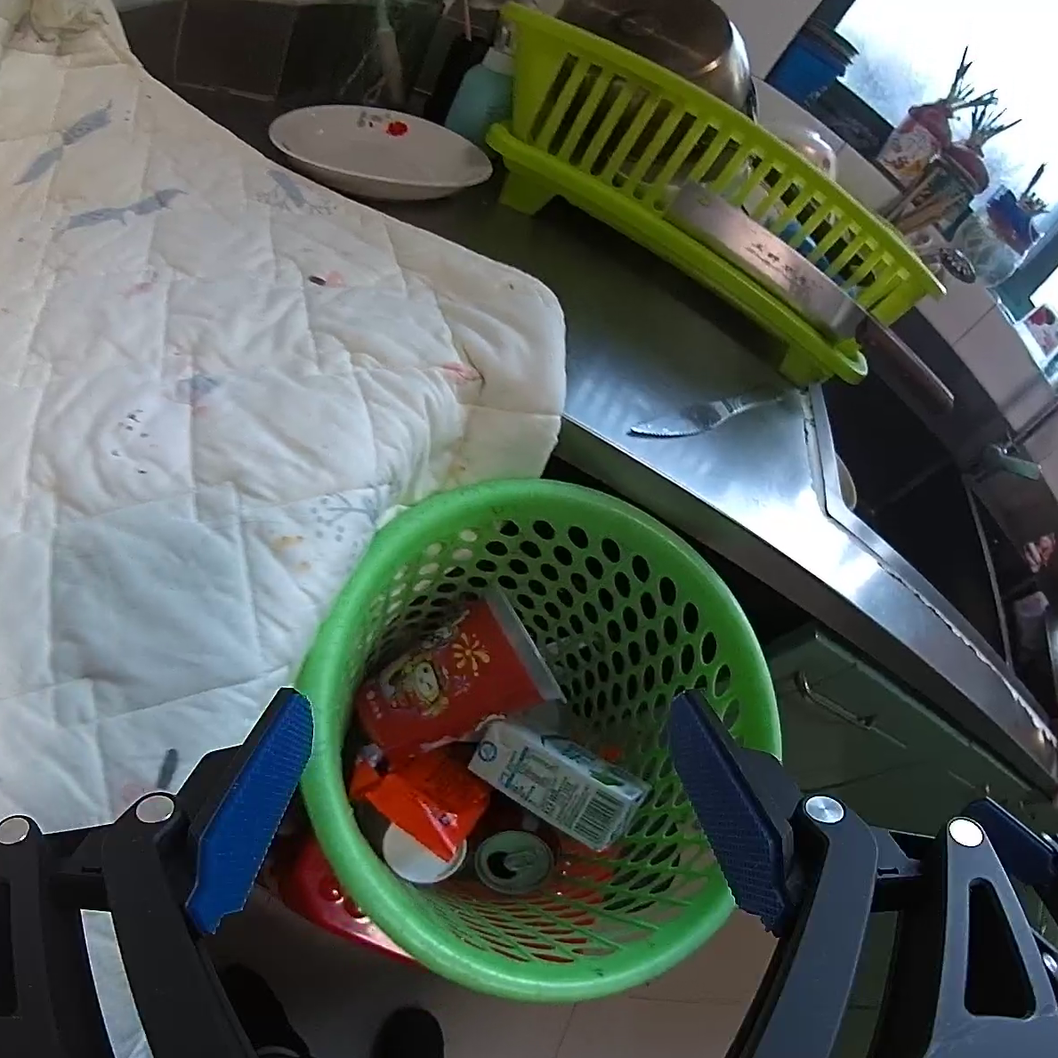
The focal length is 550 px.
How far is the basket located at (631, 621) from me, looking through this camera, in inches? A rough figure will do.
=> 15 inches
What distance separates the red printed plastic cup located at (473, 669) from the camera, in inches? A rough figure will do.
=> 12 inches
